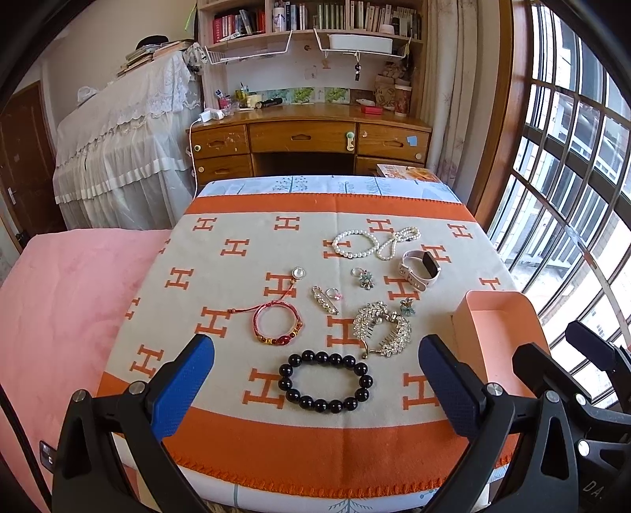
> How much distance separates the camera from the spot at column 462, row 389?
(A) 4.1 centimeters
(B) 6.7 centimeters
(B)
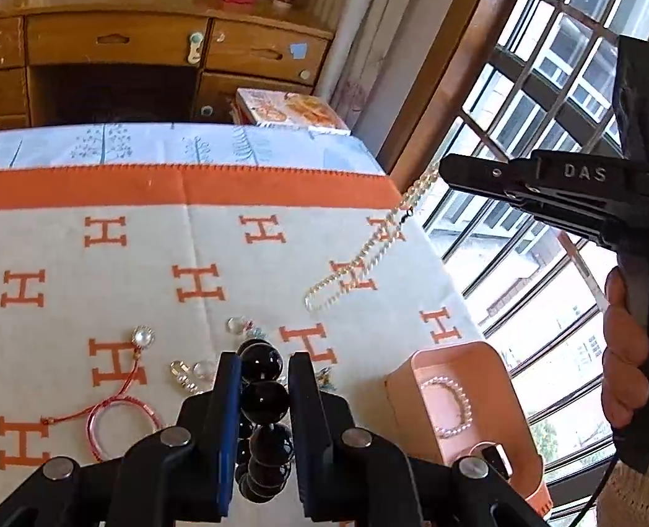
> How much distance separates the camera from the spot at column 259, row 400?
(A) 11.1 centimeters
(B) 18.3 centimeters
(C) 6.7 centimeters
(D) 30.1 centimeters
(A)
